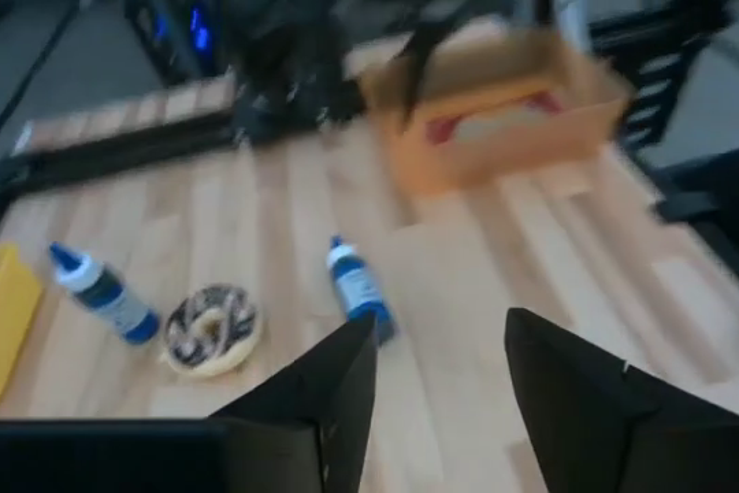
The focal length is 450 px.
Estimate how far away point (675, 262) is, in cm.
38.8
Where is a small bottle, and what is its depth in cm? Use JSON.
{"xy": [95, 286], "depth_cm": 34.5}
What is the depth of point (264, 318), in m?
0.403
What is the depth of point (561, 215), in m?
0.439
